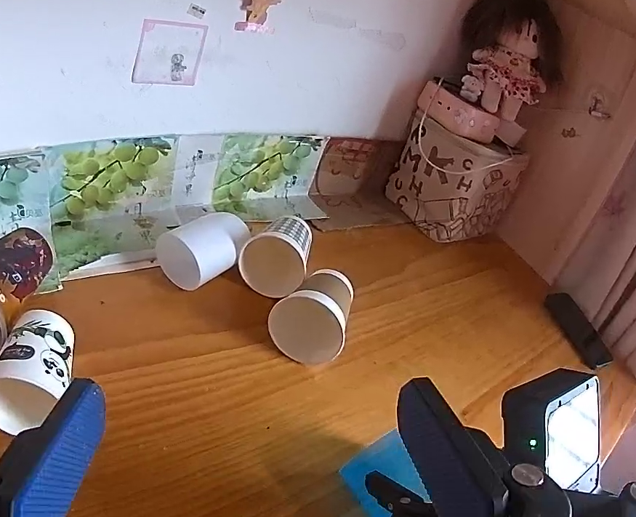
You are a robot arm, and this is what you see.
how far away is the spot at x=200, y=95 from the spot at x=225, y=134
I need it in millimetres. Answer: 65 millimetres
Estimate depth: the spot at x=225, y=134. I need it in millimetres. Answer: 521 millimetres
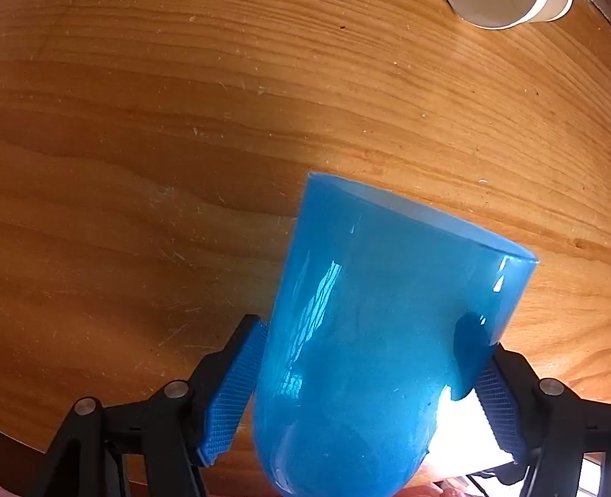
how far away is the spot at x=199, y=299 from the spot at x=148, y=0
I need it in millimetres. Answer: 143 millimetres
Estimate depth: the spot at x=199, y=299. I need it in millimetres. Answer: 133 millimetres
